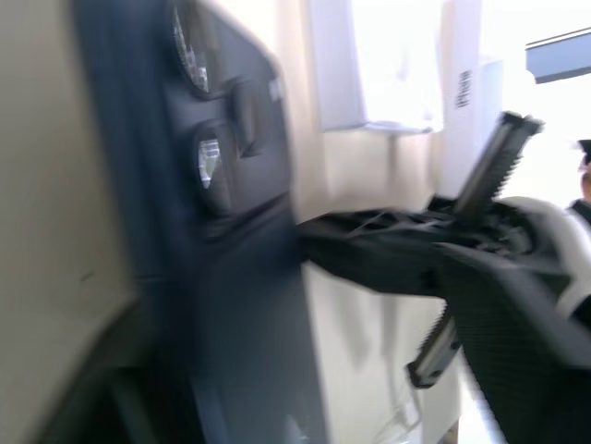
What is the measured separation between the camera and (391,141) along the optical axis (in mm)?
198

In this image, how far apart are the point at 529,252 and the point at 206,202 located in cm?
12.5

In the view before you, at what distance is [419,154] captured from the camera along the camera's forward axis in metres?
0.231

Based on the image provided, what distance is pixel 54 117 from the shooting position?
0.069 m

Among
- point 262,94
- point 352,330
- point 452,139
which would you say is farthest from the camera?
point 452,139

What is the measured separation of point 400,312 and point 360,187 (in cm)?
8.0

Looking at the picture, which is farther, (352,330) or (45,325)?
(352,330)

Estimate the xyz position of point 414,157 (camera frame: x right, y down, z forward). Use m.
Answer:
(0.073, -0.041, 0.223)

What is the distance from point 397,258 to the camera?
4.95 inches

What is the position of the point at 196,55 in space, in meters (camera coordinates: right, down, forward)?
(-0.020, -0.033, 0.072)

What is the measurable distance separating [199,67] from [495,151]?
122mm

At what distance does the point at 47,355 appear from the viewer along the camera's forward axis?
0.069m

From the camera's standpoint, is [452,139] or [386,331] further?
[452,139]

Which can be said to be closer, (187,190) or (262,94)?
(187,190)

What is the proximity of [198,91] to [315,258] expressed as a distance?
0.070m

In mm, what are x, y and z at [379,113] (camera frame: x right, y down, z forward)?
(33, -44, 143)

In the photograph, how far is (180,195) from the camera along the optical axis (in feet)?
0.227

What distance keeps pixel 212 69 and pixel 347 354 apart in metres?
0.132

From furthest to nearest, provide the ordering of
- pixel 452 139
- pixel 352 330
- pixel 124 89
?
pixel 452 139 > pixel 352 330 > pixel 124 89

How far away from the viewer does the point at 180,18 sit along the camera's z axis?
68 mm

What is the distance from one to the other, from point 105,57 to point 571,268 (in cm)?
15.2

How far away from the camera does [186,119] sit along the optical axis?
7.0cm

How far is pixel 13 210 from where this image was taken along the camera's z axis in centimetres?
6.5
